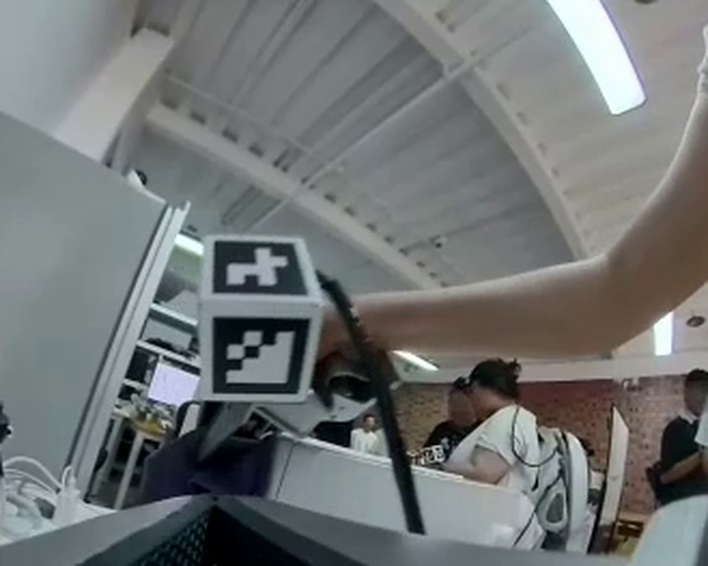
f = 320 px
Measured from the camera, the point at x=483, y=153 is 225.6 centimeters away.
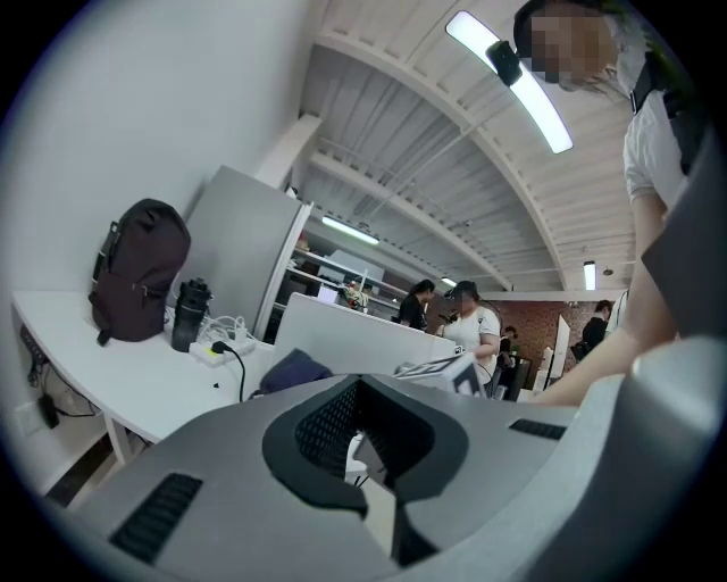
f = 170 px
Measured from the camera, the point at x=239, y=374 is 36.5 centimeters away.
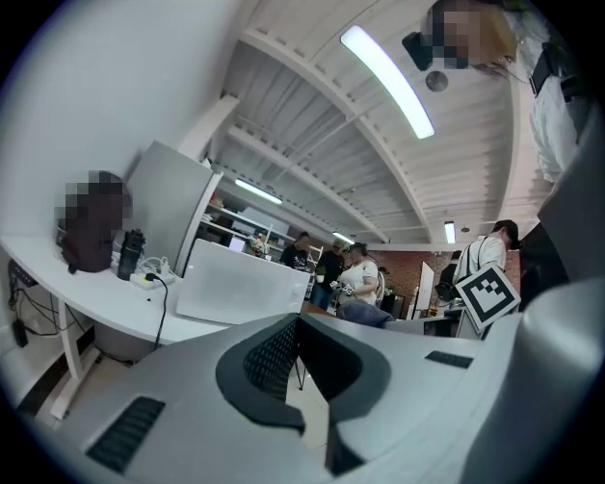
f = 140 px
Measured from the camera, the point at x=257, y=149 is 217.2 centimeters away.
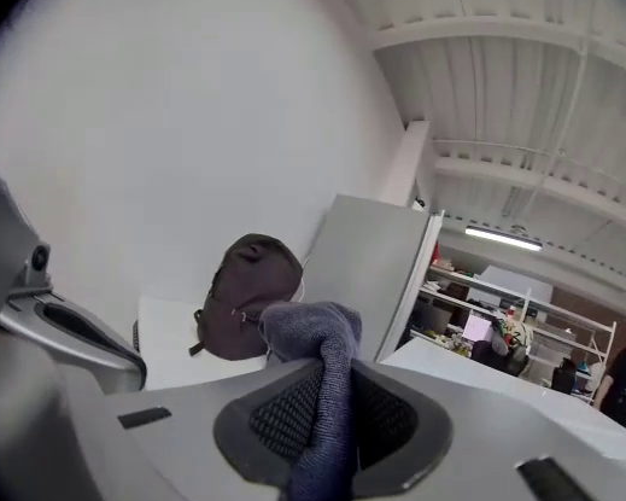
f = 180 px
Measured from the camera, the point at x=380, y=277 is 72.9 centimeters away.
